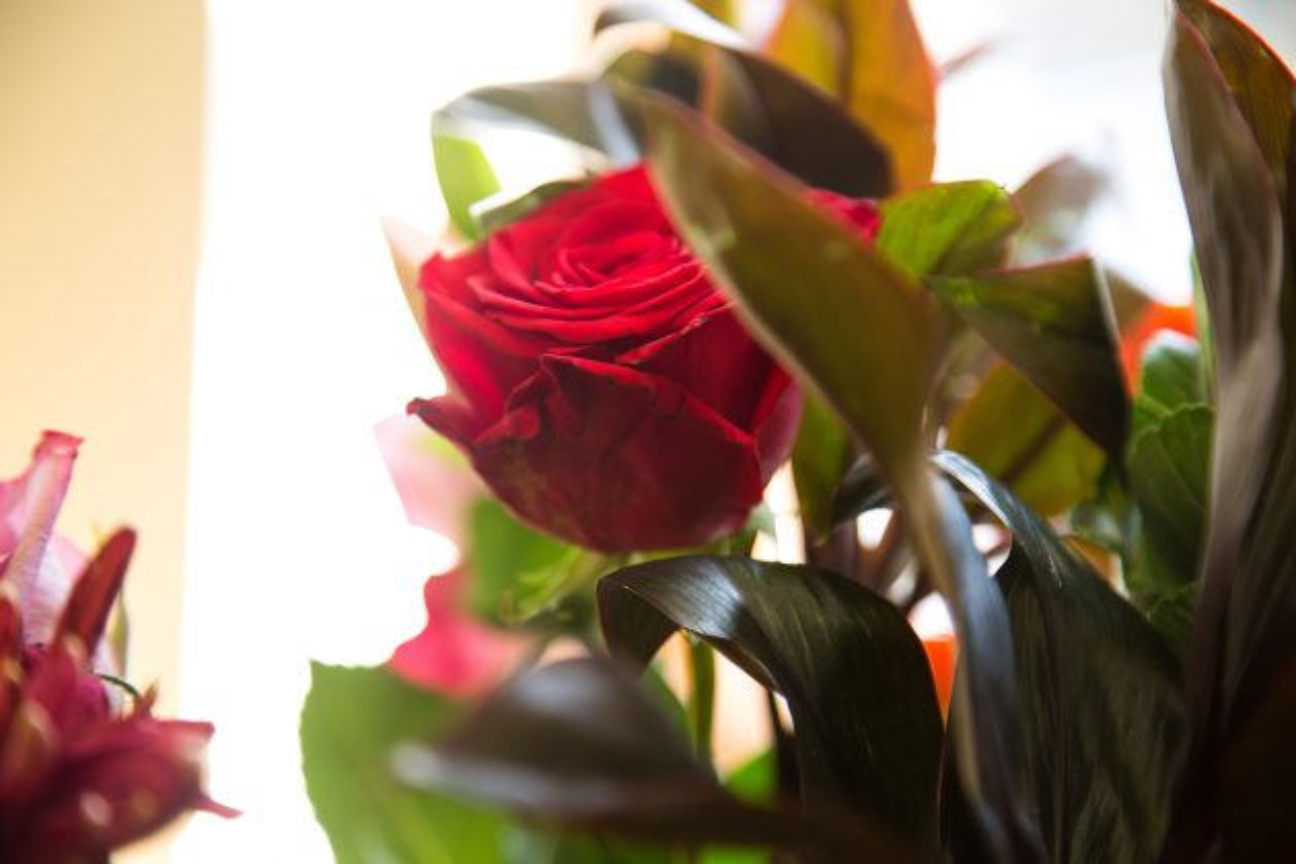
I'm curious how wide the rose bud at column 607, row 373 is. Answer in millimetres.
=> 60 millimetres
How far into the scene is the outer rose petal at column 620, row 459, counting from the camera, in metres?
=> 0.352 metres
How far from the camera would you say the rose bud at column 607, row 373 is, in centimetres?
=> 34.0 centimetres
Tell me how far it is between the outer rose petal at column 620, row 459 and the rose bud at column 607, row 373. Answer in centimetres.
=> 1.8 centimetres
